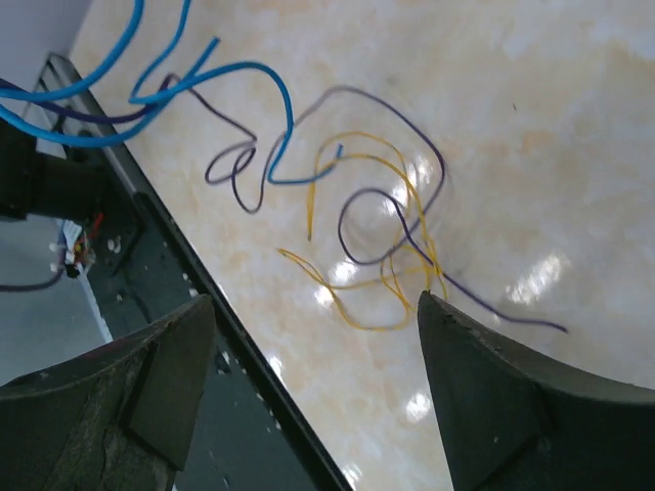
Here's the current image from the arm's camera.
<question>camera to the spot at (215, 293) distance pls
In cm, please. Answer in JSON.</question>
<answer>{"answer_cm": 32.2}</answer>
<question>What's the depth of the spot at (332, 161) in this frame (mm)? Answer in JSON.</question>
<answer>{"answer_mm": 269}</answer>
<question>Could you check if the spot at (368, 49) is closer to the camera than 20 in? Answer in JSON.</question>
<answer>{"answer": true}</answer>
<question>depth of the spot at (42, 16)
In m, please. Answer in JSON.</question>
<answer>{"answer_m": 0.546}</answer>
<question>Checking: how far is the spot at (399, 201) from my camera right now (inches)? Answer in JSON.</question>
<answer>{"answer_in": 9.3}</answer>
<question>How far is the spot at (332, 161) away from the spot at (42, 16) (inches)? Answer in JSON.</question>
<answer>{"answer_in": 21.6}</answer>
